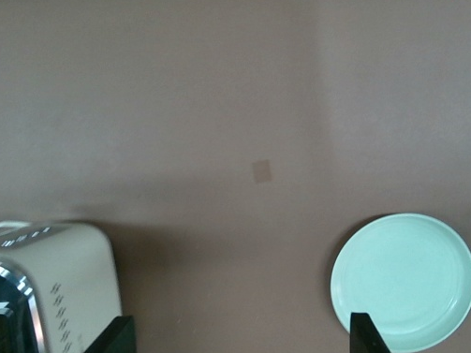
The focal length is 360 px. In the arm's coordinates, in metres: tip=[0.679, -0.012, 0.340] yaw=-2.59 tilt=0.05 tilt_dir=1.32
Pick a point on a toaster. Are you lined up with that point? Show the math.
Toaster: at (22, 303)
Where the gripper would land: (269, 200)
Error right in the picture ≈ -0.227 m
Error up in the picture ≈ -0.066 m
Picture right, in the arm's axes = (cos(yaw), sin(yaw)) = (cos(-2.59), sin(-2.59)) = (-0.852, -0.524)
Picture up, in the arm's axes = (-sin(yaw), cos(yaw)) = (0.524, -0.852)
Move = error right × picture right + error up × picture up = -0.227 × (-0.852, -0.524) + (-0.066) × (0.524, -0.852) = (0.159, 0.175) m
Target = tip + move = (0.679, -0.012) + (0.159, 0.175) = (0.838, 0.163) m
Length of the move = √(0.159² + 0.175²) = 0.236 m
Lined up (within 0.02 m)? 0.236 ≥ 0.02, so no
